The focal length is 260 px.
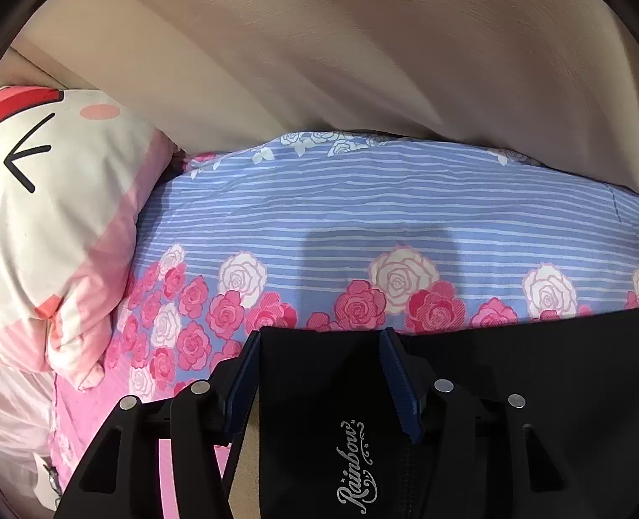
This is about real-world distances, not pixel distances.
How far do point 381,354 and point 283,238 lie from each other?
100 millimetres

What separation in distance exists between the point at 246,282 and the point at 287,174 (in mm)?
89

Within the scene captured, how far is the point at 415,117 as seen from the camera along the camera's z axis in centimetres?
15.8

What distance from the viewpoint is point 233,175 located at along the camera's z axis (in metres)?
0.216

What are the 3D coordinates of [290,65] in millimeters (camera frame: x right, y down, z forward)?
(-20, -132, 140)

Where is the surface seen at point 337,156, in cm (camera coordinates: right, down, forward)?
(1.4, -7.8, 18.8)

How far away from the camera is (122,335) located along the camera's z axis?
185 millimetres

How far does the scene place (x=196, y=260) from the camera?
0.188 meters

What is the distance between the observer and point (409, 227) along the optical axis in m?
0.147

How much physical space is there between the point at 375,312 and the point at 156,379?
0.541 ft

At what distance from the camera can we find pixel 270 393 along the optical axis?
0.105 meters

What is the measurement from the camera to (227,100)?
177mm

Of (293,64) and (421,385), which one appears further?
(293,64)

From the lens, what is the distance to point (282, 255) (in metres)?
0.165

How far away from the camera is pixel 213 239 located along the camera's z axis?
19.1 cm

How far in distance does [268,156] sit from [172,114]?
103 millimetres

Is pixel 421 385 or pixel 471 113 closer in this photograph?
pixel 421 385

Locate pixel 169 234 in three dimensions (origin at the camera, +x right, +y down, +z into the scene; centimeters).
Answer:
(-14.2, -2.5, 21.8)

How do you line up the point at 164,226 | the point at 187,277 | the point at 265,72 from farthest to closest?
the point at 164,226
the point at 187,277
the point at 265,72

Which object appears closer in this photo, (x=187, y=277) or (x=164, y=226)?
(x=187, y=277)

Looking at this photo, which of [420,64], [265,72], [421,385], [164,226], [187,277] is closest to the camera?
[421,385]

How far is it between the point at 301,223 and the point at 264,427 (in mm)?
124

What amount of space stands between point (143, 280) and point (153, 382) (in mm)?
99
